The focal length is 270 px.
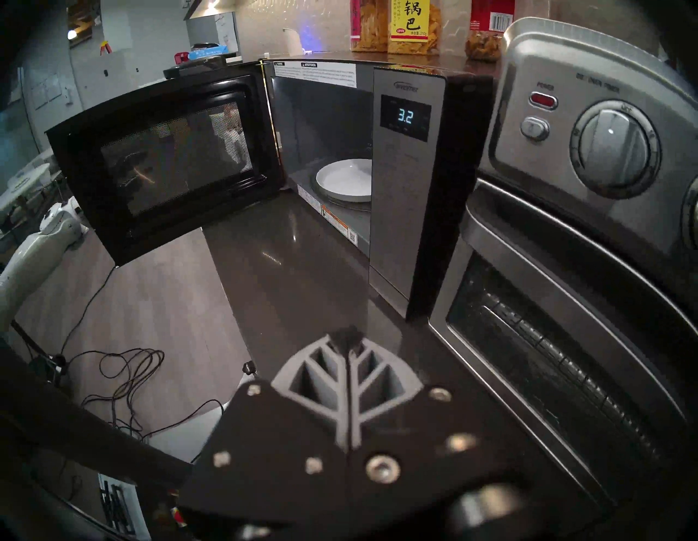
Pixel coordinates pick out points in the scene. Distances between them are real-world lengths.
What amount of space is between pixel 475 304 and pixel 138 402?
1517mm

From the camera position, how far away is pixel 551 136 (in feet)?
0.434

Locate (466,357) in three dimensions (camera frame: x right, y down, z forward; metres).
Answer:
(0.131, 0.100, 0.275)

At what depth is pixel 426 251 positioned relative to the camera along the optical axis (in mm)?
284

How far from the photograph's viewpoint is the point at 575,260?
0.145 meters

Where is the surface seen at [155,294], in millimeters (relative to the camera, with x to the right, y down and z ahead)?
(-1232, 197, 1601)

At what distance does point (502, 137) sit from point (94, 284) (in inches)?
100.02

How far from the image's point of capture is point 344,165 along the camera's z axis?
2.041 feet

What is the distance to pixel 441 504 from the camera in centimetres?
4.2

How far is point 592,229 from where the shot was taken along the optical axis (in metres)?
0.131

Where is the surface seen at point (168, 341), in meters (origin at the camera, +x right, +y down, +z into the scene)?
(-0.961, 0.416, 1.335)

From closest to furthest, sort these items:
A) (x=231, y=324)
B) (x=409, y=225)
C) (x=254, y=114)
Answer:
1. (x=409, y=225)
2. (x=254, y=114)
3. (x=231, y=324)

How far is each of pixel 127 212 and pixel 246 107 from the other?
31.9 cm

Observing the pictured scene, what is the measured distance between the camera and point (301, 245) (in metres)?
0.518

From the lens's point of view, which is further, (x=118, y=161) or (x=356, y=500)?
(x=118, y=161)

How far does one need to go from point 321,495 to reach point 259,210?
0.634m

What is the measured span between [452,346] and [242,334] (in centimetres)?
28.6

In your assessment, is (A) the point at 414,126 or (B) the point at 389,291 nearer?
(A) the point at 414,126

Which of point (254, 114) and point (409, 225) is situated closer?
point (409, 225)

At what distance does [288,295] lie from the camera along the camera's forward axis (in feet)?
1.393

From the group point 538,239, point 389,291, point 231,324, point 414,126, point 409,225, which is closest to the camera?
point 538,239

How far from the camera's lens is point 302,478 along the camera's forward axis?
4.9cm

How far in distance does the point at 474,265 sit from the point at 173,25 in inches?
227.21
